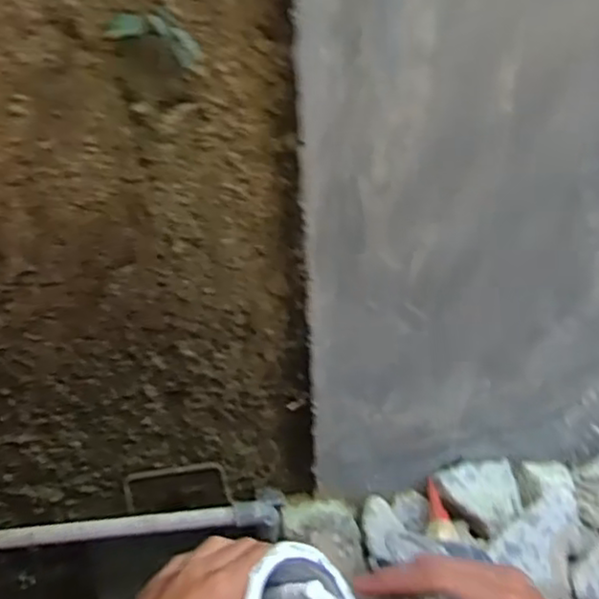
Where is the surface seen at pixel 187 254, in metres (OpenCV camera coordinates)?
(-0.109, -0.044, 0.674)

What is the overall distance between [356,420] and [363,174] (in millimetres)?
343

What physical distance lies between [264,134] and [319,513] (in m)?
0.53

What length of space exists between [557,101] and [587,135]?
6.0 cm

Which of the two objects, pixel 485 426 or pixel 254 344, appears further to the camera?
pixel 485 426

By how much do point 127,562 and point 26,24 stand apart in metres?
0.66

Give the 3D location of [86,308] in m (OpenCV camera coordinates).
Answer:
(-0.212, 0.009, 0.689)

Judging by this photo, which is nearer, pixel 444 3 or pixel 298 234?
pixel 444 3

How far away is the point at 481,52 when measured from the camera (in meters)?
0.61

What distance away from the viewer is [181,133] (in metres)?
0.61

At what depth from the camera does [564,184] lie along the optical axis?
2.343ft

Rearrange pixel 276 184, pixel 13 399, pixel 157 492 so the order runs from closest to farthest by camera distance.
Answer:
pixel 276 184 → pixel 13 399 → pixel 157 492

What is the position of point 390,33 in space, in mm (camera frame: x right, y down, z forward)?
(75, -220, 583)

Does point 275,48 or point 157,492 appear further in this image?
point 157,492

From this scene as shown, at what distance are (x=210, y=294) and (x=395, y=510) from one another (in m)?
0.44

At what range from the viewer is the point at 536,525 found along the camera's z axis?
0.93m

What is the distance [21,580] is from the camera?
89.8cm

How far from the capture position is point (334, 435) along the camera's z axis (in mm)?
872

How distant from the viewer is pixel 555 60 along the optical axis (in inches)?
24.66

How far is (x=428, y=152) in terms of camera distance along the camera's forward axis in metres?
0.65

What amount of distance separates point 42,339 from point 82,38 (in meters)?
0.30

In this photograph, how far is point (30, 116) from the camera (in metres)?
0.56

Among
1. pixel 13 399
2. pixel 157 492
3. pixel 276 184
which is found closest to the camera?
pixel 276 184
